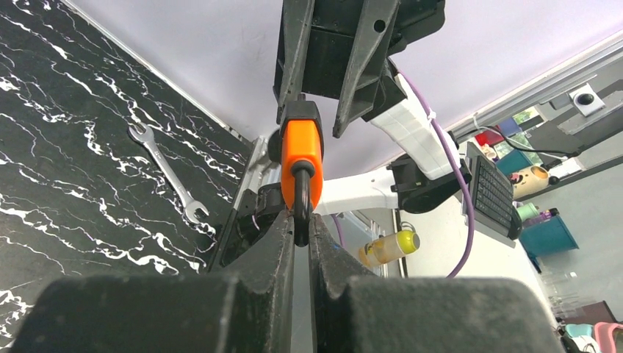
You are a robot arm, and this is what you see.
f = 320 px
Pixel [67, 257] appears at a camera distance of 42.5 cm.
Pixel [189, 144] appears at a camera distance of 67.3 cm.
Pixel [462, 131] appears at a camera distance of 75.1 cm.
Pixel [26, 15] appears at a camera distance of 53.9 cm.
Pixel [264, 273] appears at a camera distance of 7.7 cm.
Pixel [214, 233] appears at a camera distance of 61.8 cm.
